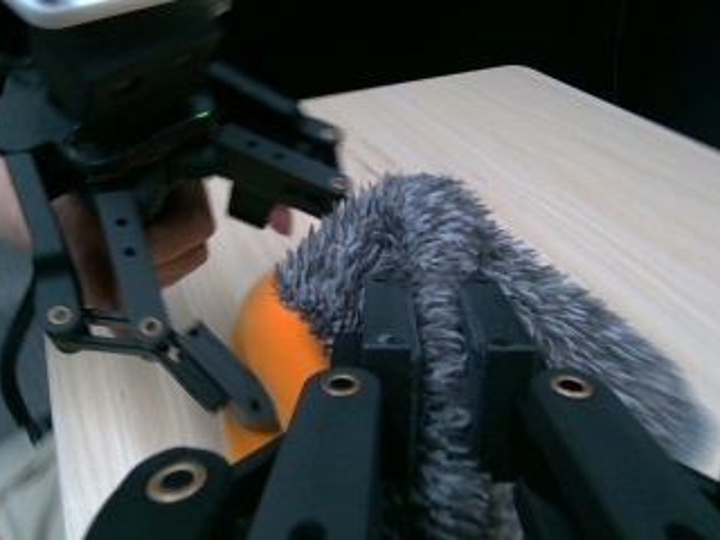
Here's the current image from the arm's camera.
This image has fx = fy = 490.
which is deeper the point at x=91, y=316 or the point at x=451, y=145 the point at x=451, y=145
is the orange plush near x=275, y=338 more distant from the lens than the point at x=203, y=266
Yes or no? no
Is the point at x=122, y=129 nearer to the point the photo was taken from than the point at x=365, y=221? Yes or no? no
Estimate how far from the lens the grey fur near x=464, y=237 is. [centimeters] about 10.8 cm
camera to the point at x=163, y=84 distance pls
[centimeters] about 14.1 cm
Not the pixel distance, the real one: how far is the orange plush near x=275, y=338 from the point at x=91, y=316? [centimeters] about 5.8 cm
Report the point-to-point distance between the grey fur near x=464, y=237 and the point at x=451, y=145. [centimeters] about 39.1 cm
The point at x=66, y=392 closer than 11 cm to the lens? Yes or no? no
